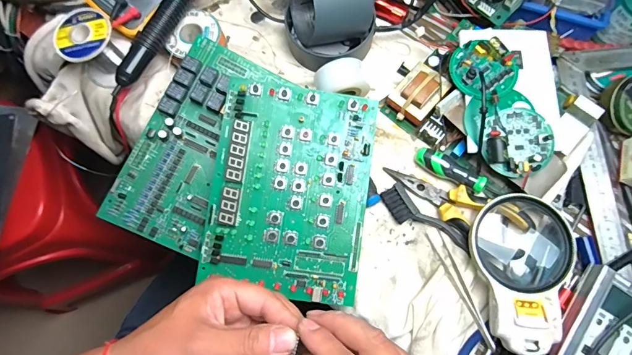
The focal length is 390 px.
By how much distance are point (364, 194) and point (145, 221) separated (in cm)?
23.3

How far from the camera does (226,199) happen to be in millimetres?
385

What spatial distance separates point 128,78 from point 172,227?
171 mm

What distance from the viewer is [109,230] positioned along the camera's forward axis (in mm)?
781

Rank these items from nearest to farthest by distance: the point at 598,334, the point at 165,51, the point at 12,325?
the point at 598,334
the point at 165,51
the point at 12,325

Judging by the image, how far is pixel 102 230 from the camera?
76.9cm

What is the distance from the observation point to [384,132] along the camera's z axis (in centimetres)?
44.9

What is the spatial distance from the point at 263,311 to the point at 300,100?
0.711ft

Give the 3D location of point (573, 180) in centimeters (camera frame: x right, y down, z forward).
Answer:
(29.2, 0.4, 43.8)

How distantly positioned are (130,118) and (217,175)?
0.16 meters

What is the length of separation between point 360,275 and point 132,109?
33.3 cm

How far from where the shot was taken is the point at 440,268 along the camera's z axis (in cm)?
40.0

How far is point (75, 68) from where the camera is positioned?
47.0cm

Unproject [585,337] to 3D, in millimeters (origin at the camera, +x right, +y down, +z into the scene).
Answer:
(257, 153, 368)

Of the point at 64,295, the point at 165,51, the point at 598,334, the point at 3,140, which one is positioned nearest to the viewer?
the point at 598,334

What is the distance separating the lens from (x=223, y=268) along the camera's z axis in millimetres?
385

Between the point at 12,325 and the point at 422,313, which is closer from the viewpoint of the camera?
the point at 422,313

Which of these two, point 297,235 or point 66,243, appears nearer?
point 297,235

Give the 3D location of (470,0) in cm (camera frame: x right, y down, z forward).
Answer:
(18.3, -21.0, 45.6)

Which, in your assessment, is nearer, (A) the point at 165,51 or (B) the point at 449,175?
(B) the point at 449,175

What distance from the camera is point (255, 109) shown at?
40.2 centimetres

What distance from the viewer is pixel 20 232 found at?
0.64m

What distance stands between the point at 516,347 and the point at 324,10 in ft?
1.23
